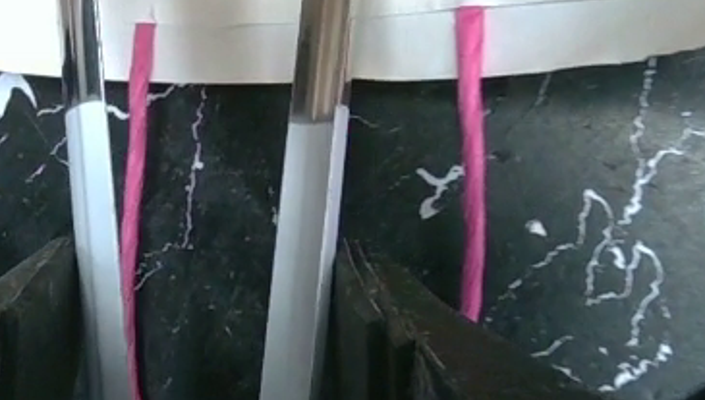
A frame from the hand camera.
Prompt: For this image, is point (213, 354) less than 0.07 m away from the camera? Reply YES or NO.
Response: NO

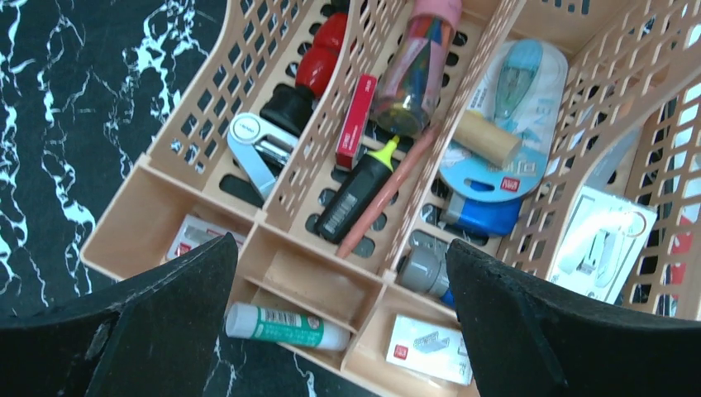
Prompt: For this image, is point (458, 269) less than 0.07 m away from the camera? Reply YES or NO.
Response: NO

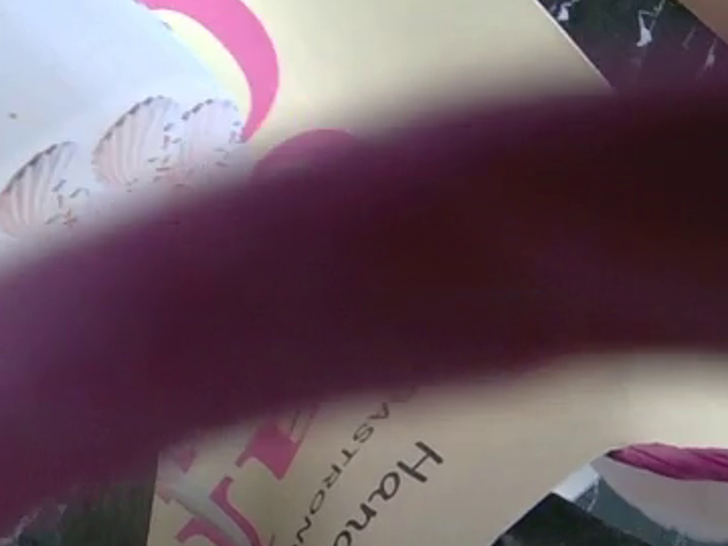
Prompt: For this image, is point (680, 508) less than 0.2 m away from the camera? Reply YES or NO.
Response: NO

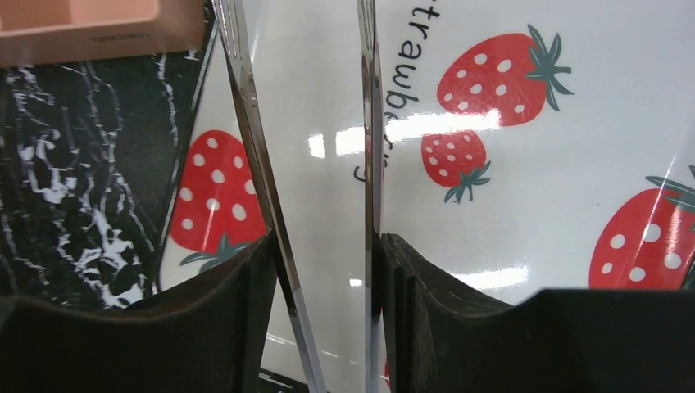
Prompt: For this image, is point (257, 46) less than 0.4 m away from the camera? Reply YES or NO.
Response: YES

